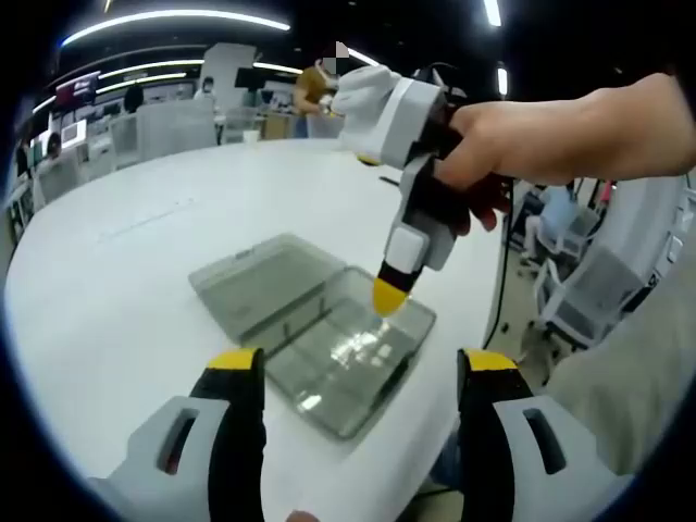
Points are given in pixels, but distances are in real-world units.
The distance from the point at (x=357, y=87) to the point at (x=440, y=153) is 7.7 centimeters.
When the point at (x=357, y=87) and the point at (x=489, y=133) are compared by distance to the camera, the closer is the point at (x=489, y=133).
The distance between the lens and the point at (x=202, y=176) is 53.4 centimeters.
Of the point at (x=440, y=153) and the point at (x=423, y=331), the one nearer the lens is the point at (x=440, y=153).
